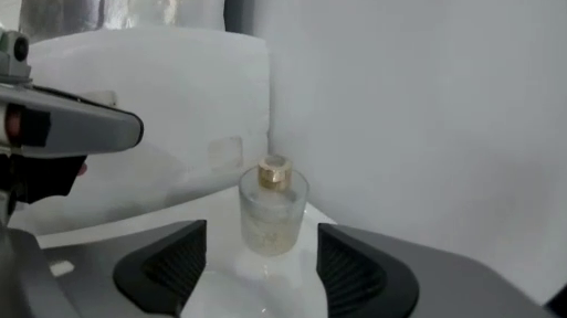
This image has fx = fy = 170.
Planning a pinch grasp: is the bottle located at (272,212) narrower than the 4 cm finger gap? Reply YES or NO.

NO

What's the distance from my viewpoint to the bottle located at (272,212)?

5.3 in or so.

